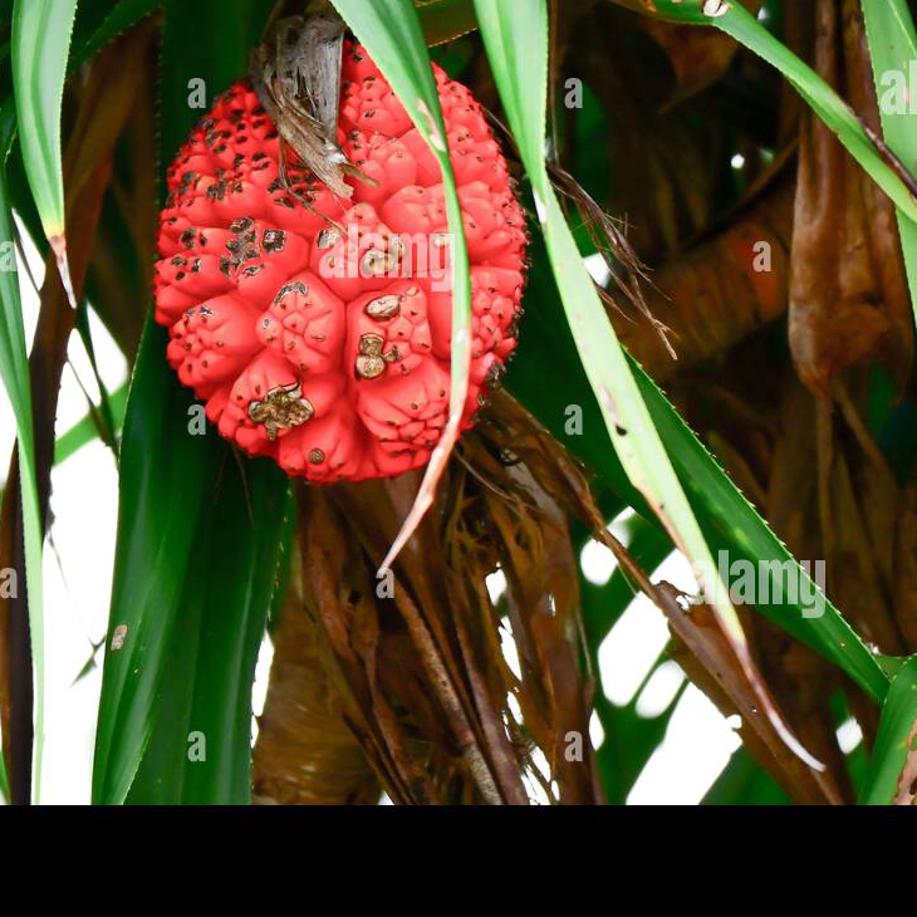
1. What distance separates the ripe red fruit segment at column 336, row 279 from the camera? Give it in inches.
39 in.
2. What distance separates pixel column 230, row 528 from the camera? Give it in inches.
46 in.
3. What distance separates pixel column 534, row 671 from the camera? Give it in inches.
55 in.
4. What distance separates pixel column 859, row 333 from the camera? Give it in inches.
52 in.
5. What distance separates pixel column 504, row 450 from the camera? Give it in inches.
51 in.
